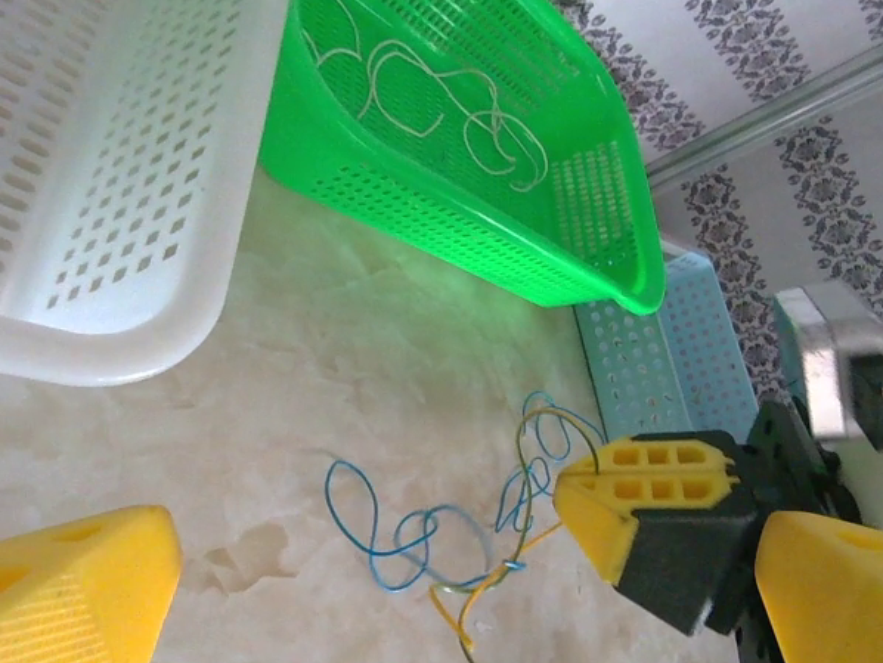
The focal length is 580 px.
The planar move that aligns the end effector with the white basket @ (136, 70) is 15 cm left and 6 cm up.
